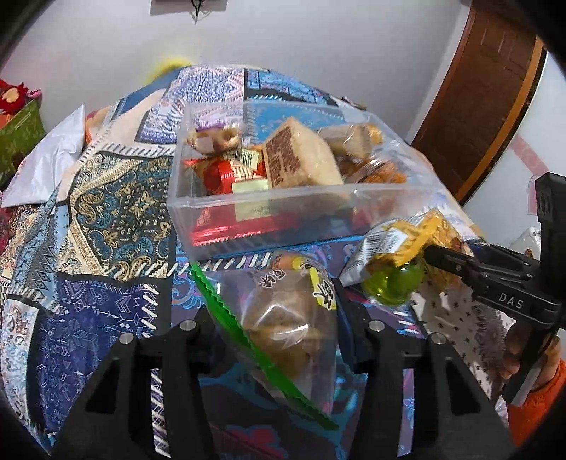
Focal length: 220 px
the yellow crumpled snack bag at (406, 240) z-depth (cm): 12.3
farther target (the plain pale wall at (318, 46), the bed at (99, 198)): plain pale wall
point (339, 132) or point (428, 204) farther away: point (428, 204)
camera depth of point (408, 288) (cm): 15.0
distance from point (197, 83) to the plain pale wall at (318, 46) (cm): 112.9
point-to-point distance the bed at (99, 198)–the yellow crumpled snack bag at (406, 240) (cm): 30.1
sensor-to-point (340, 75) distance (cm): 119.6
